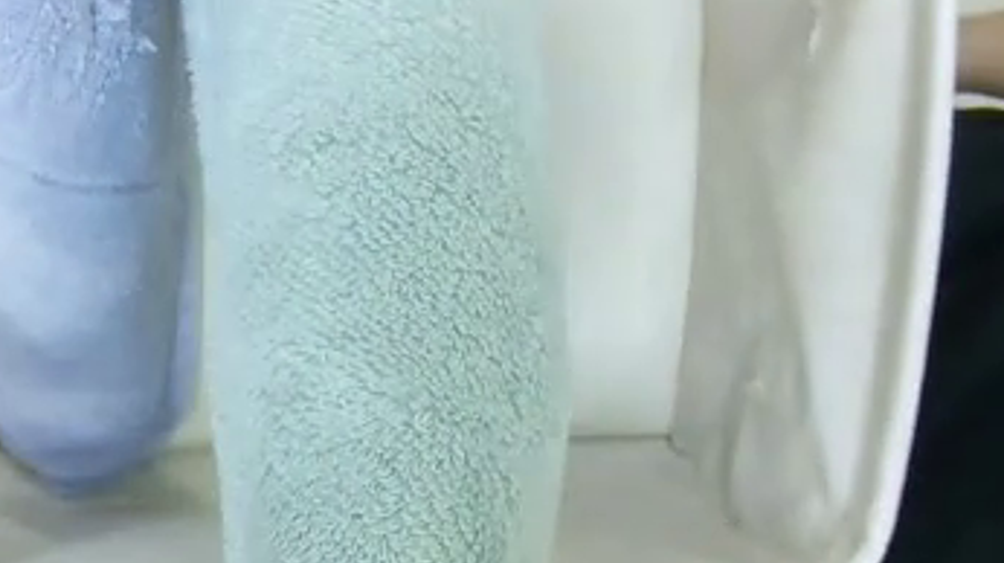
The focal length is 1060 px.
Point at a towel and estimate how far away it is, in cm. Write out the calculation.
Location: (384, 285)
Endpoints: (215, 393), (565, 368)
Apparent span = √((565 - 215)² + (393 - 368)²) = 351 px
Actual span ≈ 4.7 cm
Depth = focal length · actual span / apparent span = 1060 · 4.7 / 351 = 14.2 cm
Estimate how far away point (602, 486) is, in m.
0.354
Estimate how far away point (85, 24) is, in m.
0.202
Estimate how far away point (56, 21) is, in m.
0.192
